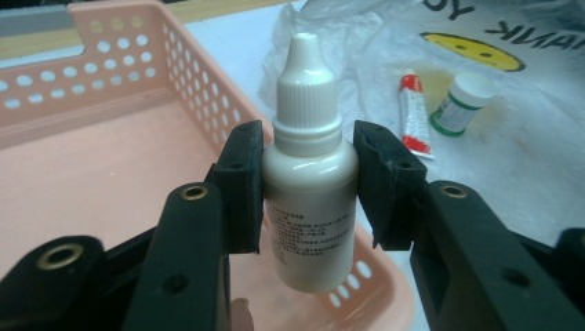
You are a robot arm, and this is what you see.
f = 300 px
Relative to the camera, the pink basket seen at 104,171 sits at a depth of 9.0 inches.
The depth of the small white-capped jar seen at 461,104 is 11.5 inches.
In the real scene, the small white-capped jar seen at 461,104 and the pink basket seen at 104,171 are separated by 12.8 inches, point to point.
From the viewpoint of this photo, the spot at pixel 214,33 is 14.9 inches away.
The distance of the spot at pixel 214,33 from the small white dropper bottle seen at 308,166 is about 13.6 inches.
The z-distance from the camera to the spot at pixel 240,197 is 3.1 inches.
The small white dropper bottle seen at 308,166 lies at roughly 3.7 inches from the camera.
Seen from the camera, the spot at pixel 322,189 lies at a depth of 3.7 inches.
